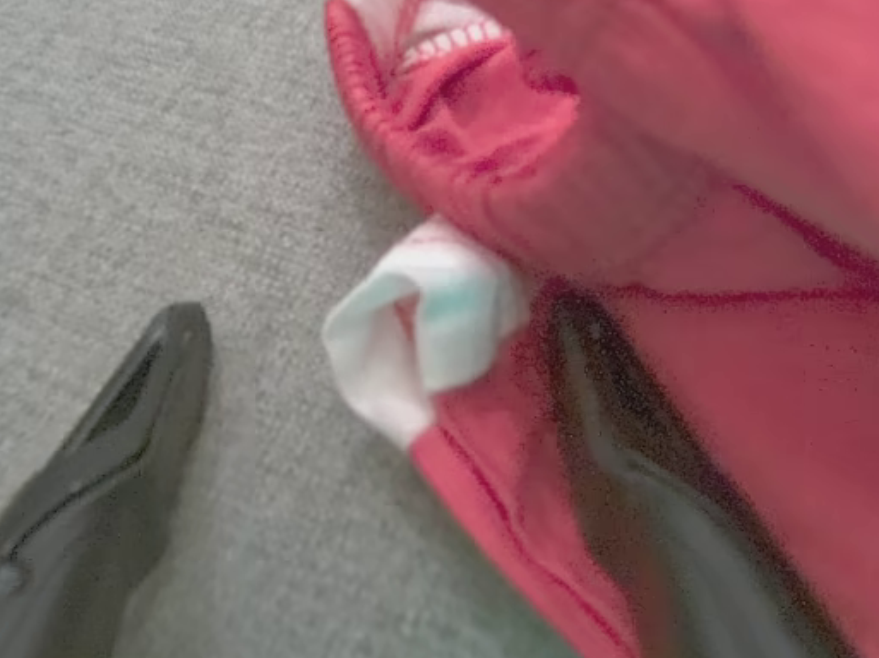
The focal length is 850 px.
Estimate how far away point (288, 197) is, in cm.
11.9
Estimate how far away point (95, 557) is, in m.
0.071
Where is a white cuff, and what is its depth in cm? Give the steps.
Location: (425, 319)
Opposite edges: (346, 402), (493, 256)
Size in the image = sqrt((493 - 346)^2 + (402 - 256)^2) = 207 px
Real size: about 2.2 cm
Depth = focal length * real size / size in the image = 850 * 2.2 / 207 = 9.0 cm
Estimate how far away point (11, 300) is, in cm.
11.1
